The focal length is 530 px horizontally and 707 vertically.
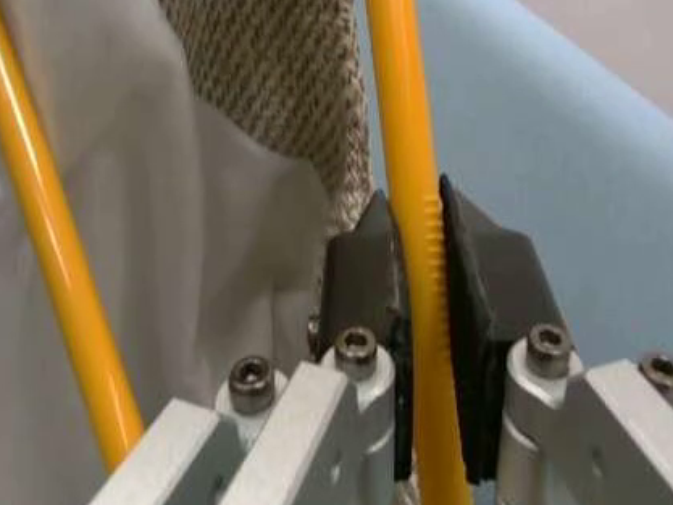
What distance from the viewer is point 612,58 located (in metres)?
0.578

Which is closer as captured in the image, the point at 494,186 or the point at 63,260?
the point at 63,260

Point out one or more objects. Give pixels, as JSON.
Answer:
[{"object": "hanger", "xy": [397, 50]}]

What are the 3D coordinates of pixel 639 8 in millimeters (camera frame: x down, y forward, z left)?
(-205, 559, -340)

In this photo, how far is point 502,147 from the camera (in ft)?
1.714

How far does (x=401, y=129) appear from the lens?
4.84 inches

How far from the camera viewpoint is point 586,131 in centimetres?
49.1

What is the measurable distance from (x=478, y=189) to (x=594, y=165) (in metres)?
0.113

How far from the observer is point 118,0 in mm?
148

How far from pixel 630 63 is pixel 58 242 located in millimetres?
617

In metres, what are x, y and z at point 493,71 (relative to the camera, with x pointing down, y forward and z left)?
(-0.138, 0.520, -0.159)

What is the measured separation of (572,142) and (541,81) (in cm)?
5.5

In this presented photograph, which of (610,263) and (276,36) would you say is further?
(610,263)

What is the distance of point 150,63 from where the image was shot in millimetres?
156

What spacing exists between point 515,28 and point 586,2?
13.0cm

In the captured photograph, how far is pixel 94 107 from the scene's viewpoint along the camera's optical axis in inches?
6.06

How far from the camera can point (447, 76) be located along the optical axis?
0.537 metres
